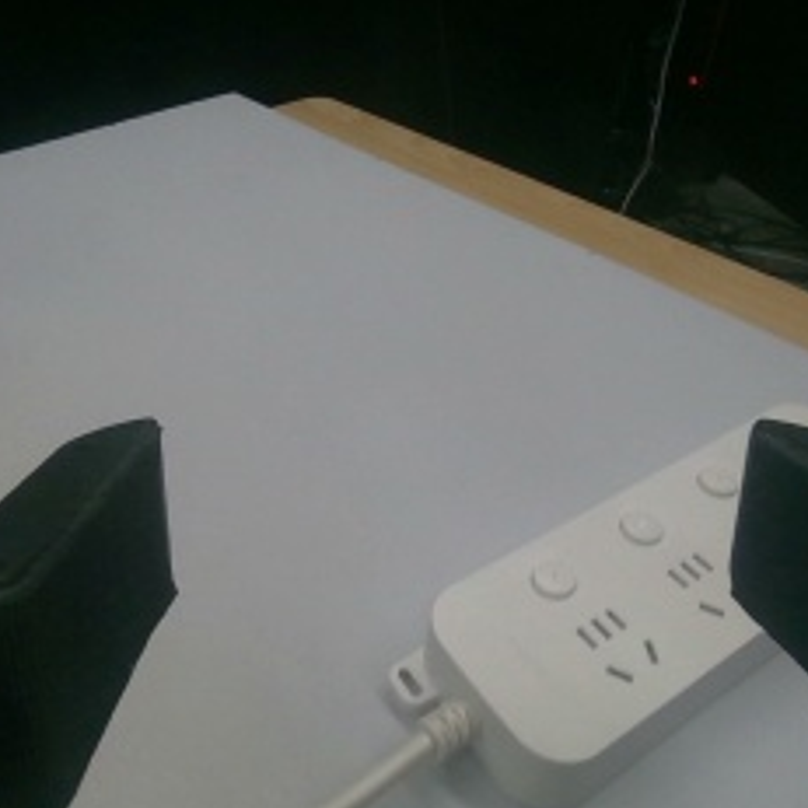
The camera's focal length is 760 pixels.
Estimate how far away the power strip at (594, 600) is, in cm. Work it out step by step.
Real size ≈ 7.1 cm
Edges: (555, 528), (668, 734)
Apparent size = √((668 − 555)² + (734 − 528)²) = 235 px
Depth = focal length × real size / apparent size = 760 × 7.1 / 235 = 23.0 cm
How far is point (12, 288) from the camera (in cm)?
43.6
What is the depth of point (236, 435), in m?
0.345
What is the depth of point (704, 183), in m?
1.938
